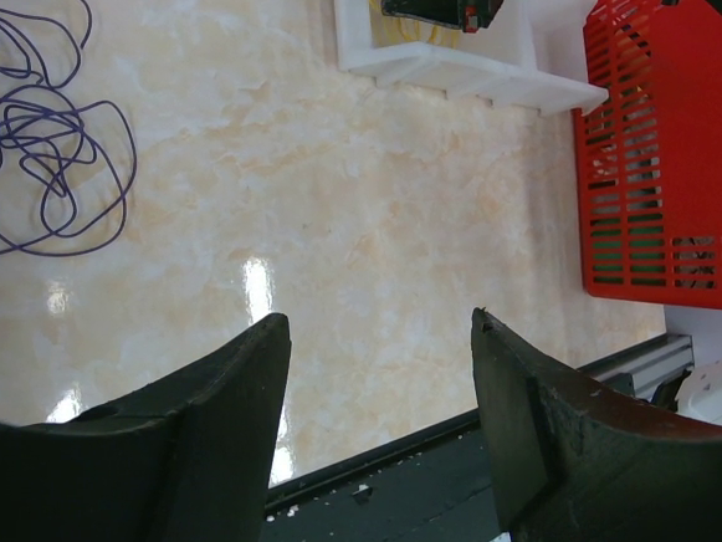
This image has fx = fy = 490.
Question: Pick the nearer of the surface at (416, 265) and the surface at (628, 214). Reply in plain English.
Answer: I'd say the surface at (416, 265).

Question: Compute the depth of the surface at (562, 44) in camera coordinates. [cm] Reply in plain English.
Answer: 57.7 cm from the camera.

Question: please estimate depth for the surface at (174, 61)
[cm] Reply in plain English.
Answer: Estimated at 34.6 cm.

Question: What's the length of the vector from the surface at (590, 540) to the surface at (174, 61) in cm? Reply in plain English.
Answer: Somewhere around 37.5 cm.

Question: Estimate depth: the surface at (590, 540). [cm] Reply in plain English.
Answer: I'd say 6.8 cm.

